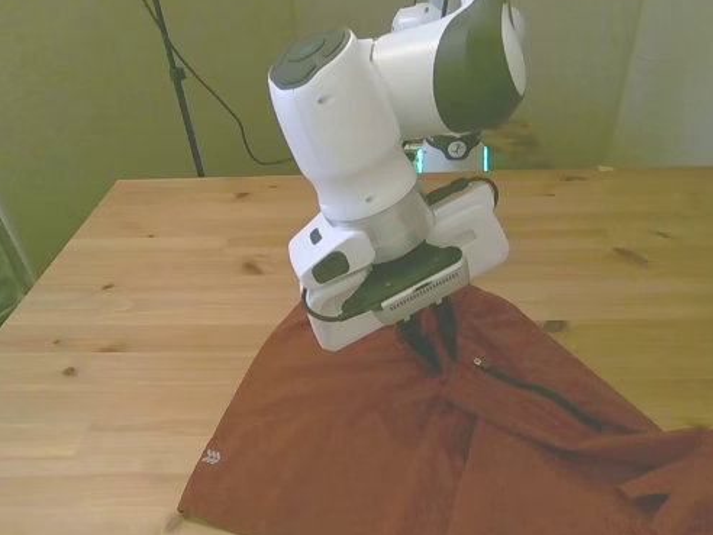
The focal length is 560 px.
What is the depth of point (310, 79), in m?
0.40
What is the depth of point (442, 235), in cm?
50.8
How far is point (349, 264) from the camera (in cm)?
47.5
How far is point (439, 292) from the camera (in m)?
0.54
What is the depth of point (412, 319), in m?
0.55
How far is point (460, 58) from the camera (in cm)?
43.3
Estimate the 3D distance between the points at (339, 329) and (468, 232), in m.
0.15
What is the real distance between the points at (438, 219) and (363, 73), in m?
0.15
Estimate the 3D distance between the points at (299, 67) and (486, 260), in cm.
25.1
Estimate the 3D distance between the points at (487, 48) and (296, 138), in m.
0.16
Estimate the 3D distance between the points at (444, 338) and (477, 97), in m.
0.25
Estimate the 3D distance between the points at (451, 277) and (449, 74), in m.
0.19
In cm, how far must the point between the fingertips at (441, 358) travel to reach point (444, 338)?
3.8
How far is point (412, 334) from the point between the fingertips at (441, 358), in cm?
6.2
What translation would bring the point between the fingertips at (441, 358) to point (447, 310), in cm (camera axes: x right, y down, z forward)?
0.1, -5.7, -4.0
